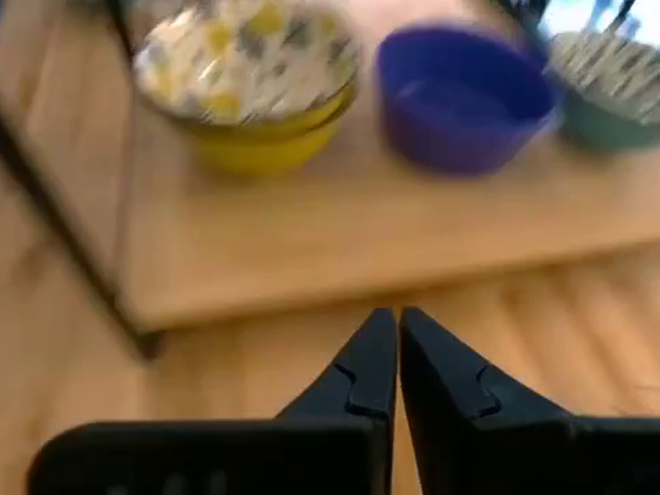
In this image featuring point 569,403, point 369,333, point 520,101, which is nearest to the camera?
point 369,333

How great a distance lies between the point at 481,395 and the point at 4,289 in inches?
10.56

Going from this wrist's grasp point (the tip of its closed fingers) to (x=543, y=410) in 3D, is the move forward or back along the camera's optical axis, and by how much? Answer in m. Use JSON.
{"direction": "back", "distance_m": 0.052}

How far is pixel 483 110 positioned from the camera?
1.033ft

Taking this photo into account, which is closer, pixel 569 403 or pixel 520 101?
pixel 569 403

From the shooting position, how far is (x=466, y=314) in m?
0.265

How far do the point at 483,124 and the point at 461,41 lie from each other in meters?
0.060

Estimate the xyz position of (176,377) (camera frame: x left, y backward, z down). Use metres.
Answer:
(0.076, -0.227, 0.065)

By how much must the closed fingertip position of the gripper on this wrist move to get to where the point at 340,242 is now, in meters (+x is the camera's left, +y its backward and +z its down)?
(0.011, -0.145, -0.022)

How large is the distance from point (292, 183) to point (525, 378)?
0.178 metres

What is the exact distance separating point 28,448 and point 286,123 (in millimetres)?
188

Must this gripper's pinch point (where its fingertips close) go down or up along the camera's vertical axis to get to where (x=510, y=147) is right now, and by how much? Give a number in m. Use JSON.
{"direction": "up", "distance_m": 0.078}

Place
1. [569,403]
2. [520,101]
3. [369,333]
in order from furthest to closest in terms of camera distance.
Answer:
[520,101]
[569,403]
[369,333]

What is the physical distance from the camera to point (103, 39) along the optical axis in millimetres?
430

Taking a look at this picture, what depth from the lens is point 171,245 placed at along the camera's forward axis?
0.245 metres

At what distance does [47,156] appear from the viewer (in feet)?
1.086

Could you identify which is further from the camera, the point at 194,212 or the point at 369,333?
the point at 194,212

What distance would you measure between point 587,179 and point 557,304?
9.7cm

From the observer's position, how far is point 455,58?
0.314 m

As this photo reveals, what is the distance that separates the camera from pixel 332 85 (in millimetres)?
261

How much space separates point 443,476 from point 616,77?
14.80 inches

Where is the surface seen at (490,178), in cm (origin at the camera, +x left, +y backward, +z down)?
(-10.8, -29.2, -4.7)

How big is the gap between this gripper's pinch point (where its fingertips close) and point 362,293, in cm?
13.4

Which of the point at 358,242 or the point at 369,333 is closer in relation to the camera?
the point at 369,333

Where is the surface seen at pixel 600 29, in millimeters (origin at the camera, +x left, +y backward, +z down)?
(-203, -320, -164)

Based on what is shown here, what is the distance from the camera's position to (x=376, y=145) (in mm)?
306

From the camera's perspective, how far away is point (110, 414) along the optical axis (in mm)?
215
